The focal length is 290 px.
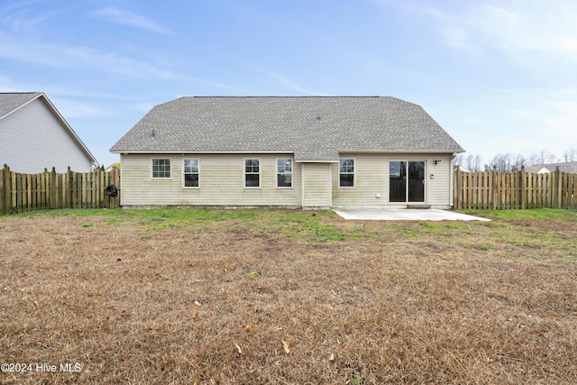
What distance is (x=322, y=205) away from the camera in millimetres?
13727

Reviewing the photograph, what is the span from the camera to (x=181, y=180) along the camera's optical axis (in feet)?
47.5

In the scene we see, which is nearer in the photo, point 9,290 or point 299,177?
point 9,290

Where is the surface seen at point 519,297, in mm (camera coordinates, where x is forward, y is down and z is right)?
(3428, 1252, 2768)

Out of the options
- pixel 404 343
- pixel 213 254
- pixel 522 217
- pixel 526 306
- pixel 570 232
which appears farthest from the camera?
pixel 522 217

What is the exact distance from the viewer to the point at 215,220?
33.3ft

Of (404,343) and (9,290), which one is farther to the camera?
(9,290)

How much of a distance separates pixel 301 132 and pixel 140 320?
13584mm

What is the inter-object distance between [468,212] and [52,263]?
47.0 ft

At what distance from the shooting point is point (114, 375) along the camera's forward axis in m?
2.01

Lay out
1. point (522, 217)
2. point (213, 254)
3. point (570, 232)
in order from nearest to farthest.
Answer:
1. point (213, 254)
2. point (570, 232)
3. point (522, 217)

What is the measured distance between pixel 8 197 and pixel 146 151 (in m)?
5.46

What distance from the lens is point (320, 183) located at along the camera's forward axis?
13.8 m

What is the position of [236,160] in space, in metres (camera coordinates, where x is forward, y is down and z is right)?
(14.47, -1.59, -2.62)

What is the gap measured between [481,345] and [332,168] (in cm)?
1208

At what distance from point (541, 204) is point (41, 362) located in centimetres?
1819

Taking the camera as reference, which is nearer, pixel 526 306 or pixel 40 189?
pixel 526 306

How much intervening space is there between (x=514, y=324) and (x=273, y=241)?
462 centimetres

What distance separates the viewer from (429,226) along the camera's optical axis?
342 inches

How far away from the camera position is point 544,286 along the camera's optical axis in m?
3.79

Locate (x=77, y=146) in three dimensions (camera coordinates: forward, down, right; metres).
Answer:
(24.05, -3.86, -17.68)

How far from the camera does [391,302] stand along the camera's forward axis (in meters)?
3.25

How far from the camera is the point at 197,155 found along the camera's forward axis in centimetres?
1444
